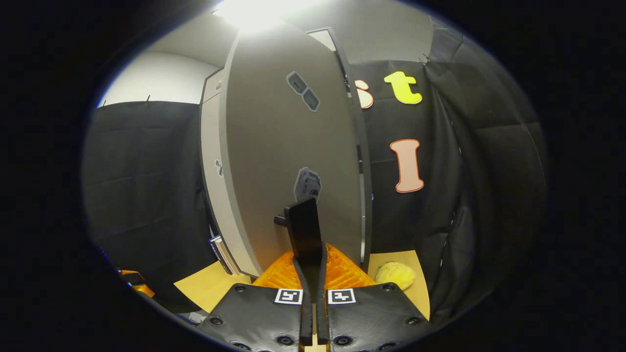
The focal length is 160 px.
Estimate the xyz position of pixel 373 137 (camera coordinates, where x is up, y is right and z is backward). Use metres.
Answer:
(0.246, 0.306, -0.748)

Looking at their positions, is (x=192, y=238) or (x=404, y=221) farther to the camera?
(x=192, y=238)

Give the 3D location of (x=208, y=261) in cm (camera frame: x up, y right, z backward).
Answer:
(-82.8, -94.0, -97.8)

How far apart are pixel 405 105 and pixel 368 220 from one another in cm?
77.4

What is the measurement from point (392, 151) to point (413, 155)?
0.126 metres

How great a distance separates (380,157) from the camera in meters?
0.752

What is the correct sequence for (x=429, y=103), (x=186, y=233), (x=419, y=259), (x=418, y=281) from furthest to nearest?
(x=186, y=233), (x=419, y=259), (x=429, y=103), (x=418, y=281)

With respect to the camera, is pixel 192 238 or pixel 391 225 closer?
pixel 391 225

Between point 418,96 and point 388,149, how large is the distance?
44.6cm

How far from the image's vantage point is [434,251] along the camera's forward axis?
0.679 metres

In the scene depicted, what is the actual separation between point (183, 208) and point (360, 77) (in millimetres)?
1643

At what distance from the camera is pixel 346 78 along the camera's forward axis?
0.880 feet

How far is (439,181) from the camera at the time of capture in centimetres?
67.1

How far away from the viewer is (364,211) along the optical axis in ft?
1.020

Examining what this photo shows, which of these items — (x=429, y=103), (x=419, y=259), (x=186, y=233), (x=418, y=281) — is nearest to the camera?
(x=418, y=281)

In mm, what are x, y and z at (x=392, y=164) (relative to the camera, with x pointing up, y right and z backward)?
(91, 408, -741)

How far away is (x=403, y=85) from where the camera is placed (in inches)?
25.76

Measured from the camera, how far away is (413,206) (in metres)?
0.742

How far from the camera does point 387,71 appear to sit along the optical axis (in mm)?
667

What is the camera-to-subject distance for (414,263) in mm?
592

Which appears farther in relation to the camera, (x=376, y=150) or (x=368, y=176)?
(x=376, y=150)

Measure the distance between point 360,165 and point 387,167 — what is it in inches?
21.33

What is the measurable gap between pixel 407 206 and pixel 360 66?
3.267 ft
